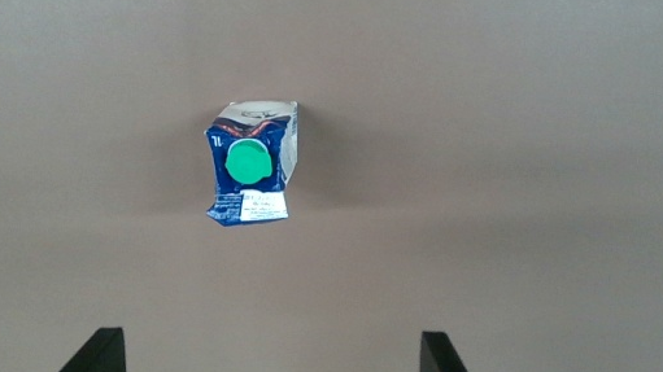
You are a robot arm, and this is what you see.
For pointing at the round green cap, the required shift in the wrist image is up.
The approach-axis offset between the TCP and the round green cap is 21.3 cm.
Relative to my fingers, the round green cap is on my left.
